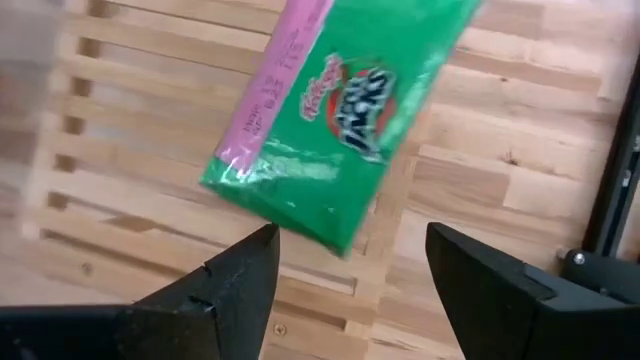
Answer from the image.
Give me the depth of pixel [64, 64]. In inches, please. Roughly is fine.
9
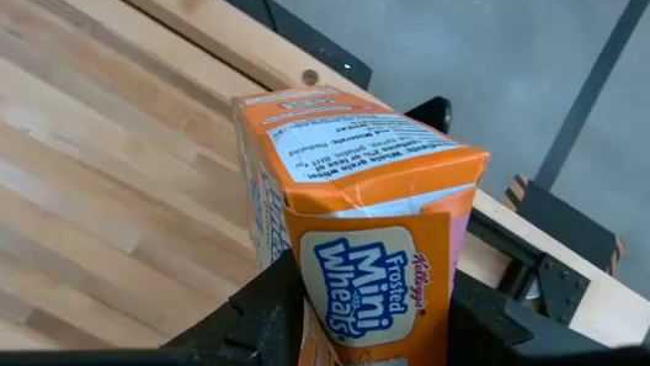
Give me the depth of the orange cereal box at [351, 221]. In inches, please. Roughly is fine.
3
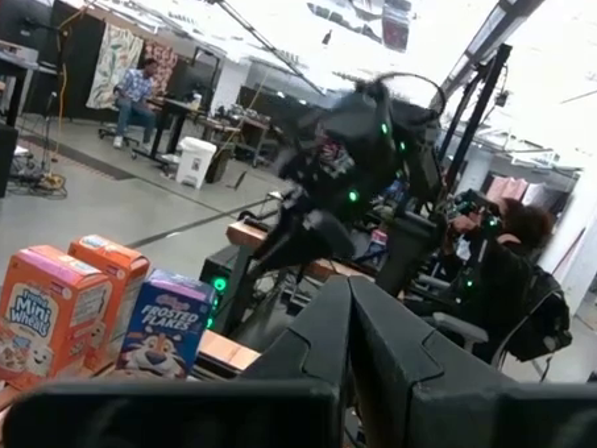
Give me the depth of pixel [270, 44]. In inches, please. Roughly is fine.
200
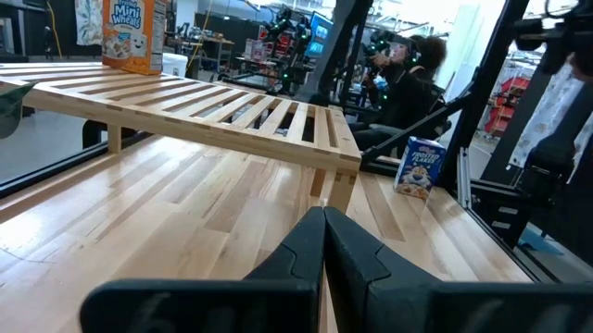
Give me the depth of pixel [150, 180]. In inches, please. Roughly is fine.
20
